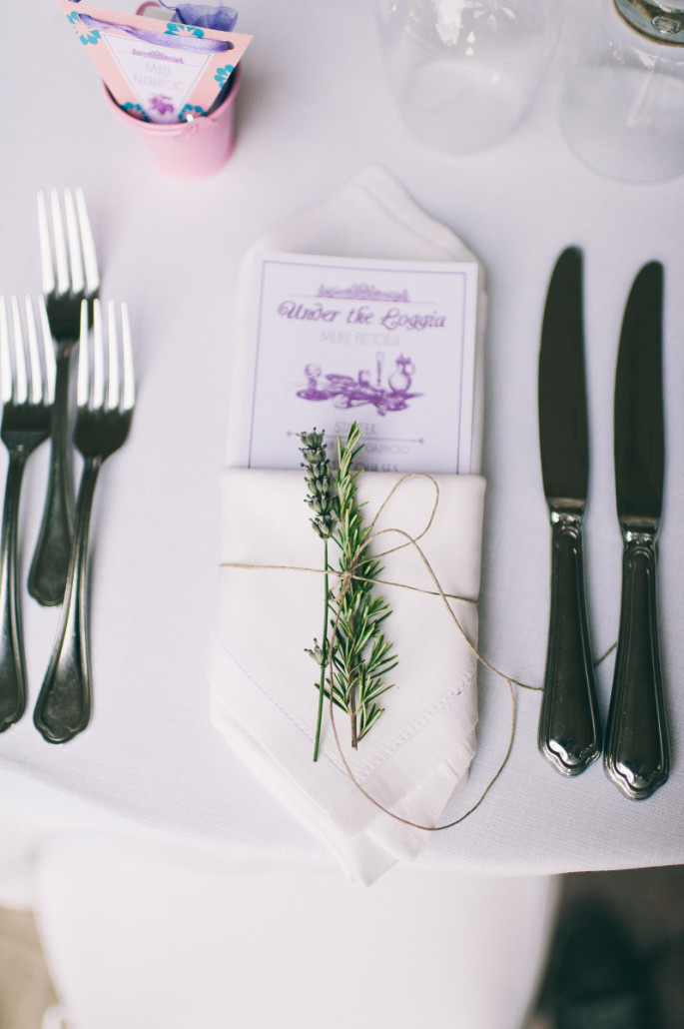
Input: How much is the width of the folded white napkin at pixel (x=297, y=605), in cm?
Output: 10.8 cm.
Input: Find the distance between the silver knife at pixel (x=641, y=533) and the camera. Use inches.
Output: 13.3 in.
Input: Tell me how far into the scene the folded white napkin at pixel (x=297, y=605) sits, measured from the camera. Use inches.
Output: 12.4 in.
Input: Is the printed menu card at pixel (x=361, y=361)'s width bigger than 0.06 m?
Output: Yes.
